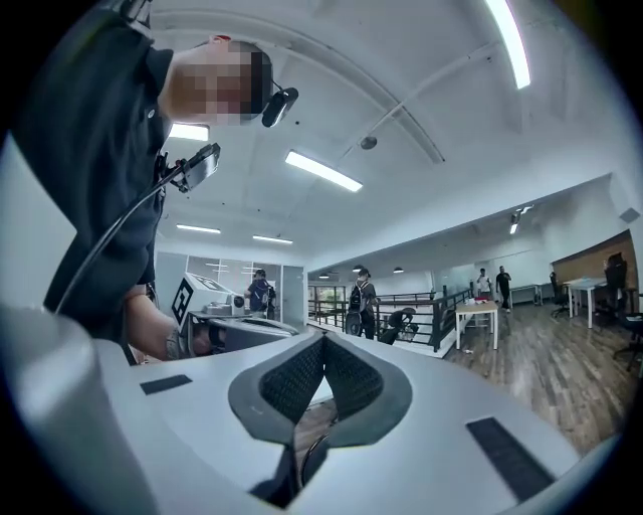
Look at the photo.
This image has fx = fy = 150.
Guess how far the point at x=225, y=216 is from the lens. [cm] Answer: Around 431 centimetres
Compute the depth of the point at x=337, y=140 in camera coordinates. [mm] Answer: Around 2175 millimetres
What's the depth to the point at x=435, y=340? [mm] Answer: Around 2067 millimetres
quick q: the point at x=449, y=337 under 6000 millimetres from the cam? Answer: Yep
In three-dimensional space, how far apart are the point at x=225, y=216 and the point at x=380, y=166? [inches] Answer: Around 182 inches
